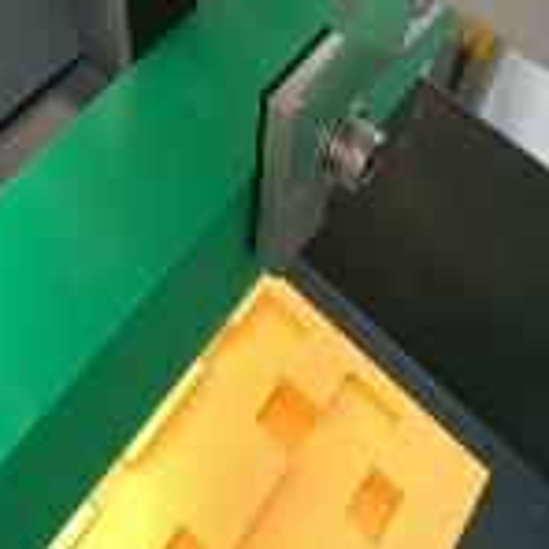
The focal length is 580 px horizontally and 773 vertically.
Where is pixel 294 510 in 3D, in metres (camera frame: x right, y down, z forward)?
(0.012, 0.112, 0.370)

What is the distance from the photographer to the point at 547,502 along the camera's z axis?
0.447 meters

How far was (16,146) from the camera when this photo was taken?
1.700ft

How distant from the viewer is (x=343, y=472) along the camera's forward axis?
0.386 meters

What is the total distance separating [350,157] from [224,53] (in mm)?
43

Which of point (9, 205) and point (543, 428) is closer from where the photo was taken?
point (9, 205)

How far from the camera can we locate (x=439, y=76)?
491mm

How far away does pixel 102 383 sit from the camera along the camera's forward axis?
0.338ft

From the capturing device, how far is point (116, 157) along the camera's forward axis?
4.64 inches

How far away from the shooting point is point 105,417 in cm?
11.0

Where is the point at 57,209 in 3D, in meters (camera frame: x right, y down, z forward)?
(-0.043, -0.010, 0.110)

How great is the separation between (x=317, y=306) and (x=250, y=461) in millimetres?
151

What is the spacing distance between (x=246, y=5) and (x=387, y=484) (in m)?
0.292

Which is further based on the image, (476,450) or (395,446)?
(476,450)

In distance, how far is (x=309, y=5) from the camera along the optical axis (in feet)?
0.479

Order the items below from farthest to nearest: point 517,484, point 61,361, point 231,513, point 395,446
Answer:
point 517,484 > point 395,446 > point 231,513 > point 61,361

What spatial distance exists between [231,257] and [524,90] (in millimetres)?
419

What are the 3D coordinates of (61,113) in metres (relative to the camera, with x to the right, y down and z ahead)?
(-0.208, -0.119, 0.543)

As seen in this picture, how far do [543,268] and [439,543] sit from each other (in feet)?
0.460

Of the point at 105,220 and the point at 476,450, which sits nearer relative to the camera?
the point at 105,220

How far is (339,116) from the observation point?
0.357 ft

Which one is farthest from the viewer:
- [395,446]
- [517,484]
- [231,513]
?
[517,484]
